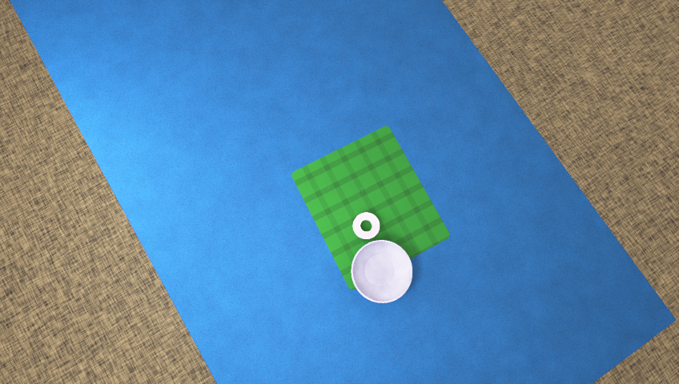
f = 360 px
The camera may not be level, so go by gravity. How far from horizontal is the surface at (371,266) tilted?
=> 0 degrees
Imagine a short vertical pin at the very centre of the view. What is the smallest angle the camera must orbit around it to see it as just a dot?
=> 10 degrees
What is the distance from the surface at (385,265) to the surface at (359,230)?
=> 4.4 in
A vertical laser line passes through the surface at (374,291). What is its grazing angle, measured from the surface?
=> 48 degrees
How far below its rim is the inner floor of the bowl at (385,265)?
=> 1.6 in
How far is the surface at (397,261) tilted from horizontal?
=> 39 degrees
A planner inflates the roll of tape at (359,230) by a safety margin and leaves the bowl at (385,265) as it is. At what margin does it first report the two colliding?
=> 0.7 in
